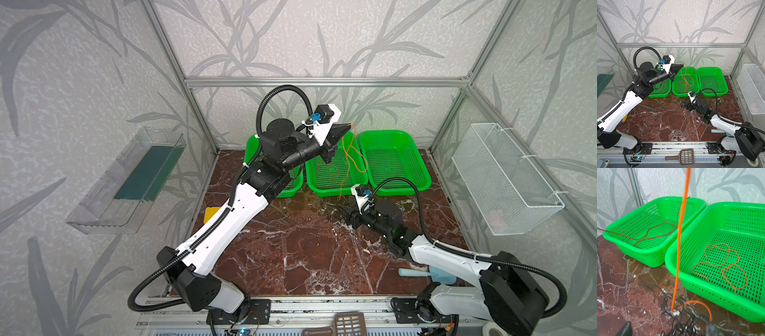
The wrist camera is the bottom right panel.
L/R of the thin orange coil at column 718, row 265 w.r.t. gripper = Right
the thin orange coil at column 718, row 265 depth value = 35cm
